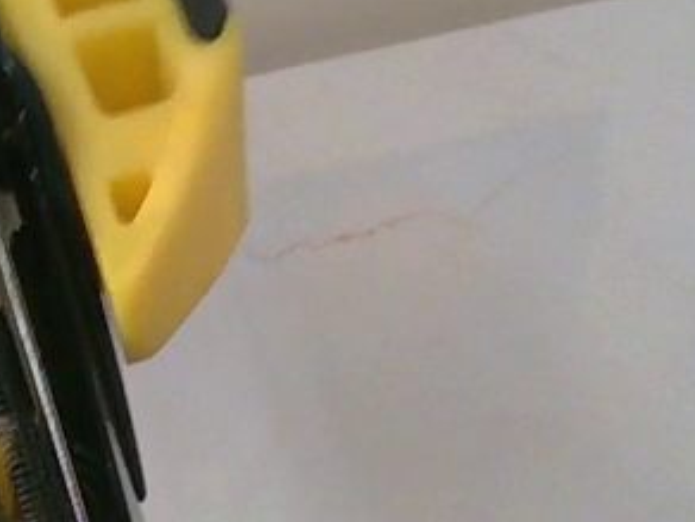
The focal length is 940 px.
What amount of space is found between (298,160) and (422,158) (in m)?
0.065

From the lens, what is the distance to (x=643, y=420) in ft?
1.126

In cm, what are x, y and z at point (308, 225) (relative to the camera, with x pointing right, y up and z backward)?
(-2.0, 1.7, -46.2)

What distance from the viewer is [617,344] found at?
376mm

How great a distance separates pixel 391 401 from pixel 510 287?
8.4 cm

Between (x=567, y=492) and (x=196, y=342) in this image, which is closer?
(x=567, y=492)

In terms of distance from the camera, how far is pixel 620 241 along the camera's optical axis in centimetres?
43.2

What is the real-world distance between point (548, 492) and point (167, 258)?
0.793 ft

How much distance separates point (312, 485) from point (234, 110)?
233 mm

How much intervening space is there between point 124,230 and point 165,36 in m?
0.024

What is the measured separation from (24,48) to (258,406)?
0.872 feet

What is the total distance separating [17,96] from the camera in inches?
3.91

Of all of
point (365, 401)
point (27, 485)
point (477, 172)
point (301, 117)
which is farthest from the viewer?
point (301, 117)

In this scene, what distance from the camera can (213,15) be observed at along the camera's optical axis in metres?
0.113

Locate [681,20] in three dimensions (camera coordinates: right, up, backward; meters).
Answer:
(0.194, 0.140, -0.613)

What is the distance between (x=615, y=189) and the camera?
1.530 ft

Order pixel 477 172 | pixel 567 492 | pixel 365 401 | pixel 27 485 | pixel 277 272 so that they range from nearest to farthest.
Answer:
pixel 27 485, pixel 567 492, pixel 365 401, pixel 277 272, pixel 477 172

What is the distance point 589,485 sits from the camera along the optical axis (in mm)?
320

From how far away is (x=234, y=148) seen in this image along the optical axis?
11.8 cm

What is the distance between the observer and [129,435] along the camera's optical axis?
0.353 ft

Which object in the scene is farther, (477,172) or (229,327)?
(477,172)

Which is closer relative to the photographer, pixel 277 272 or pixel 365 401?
pixel 365 401

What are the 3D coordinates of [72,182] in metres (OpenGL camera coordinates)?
(-0.031, 0.009, -0.103)
